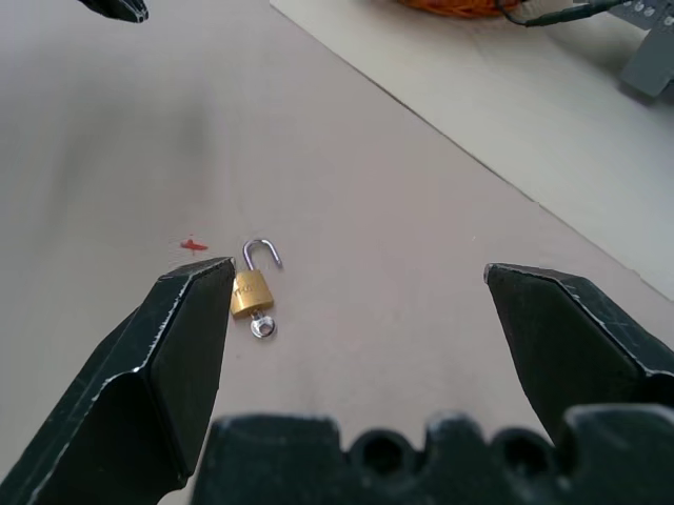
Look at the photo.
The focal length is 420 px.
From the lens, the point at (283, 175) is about 28.9 centimetres away.
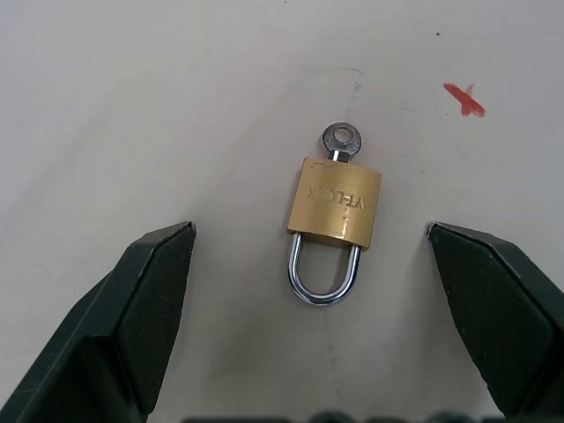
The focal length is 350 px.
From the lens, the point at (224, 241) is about 9.9 centimetres away.
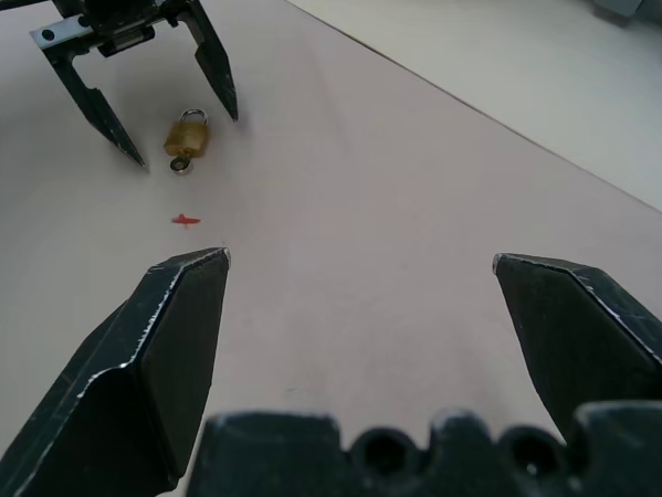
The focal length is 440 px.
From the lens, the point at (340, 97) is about 32.2 centimetres away.
